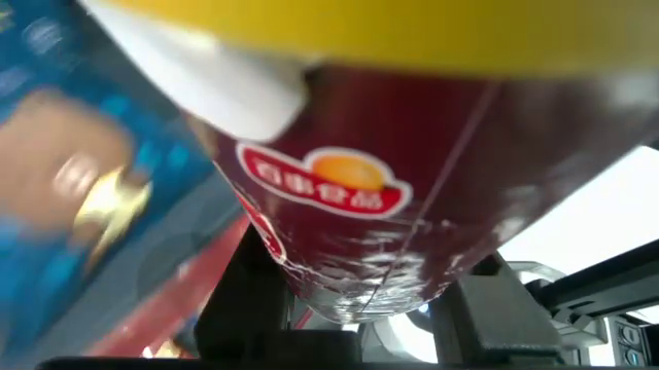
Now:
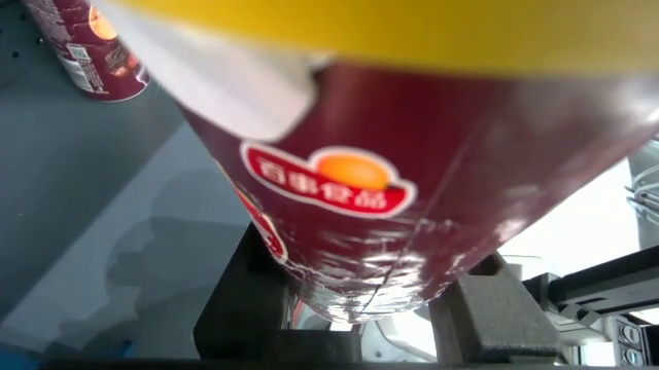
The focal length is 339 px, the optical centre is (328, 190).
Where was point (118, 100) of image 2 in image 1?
hidden
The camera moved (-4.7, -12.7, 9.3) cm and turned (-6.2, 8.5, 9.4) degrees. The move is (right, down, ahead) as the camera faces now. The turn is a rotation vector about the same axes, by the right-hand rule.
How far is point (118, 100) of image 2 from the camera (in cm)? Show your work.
Match in image 1: hidden, so can't triangulate
Estimated depth ~ 29.1 cm
